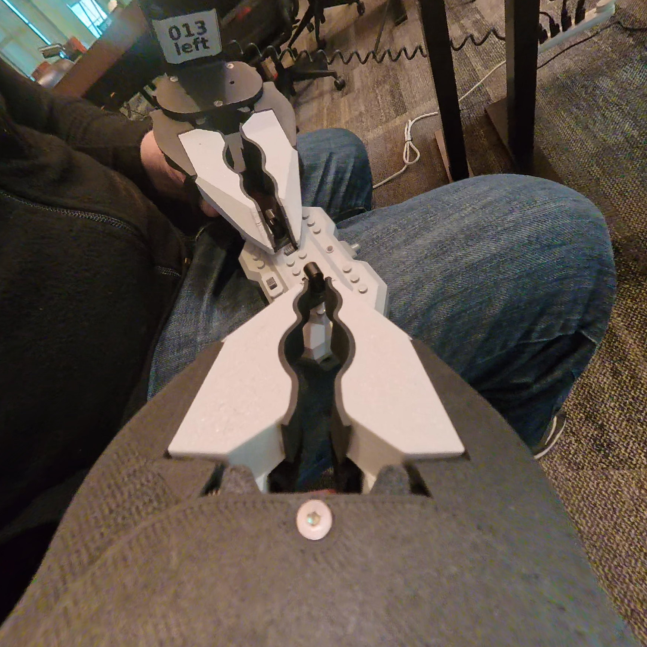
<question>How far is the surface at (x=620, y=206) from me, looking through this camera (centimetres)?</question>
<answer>approximately 76.6 centimetres</answer>
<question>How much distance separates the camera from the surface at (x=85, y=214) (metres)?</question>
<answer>approximately 0.198 metres</answer>
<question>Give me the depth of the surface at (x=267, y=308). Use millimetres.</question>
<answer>approximately 109 millimetres</answer>
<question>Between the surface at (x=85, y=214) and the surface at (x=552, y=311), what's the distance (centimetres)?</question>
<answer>approximately 30.6 centimetres</answer>
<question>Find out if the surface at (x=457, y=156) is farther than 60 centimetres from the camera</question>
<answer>yes</answer>
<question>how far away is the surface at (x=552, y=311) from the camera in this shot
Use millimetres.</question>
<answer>approximately 183 millimetres</answer>
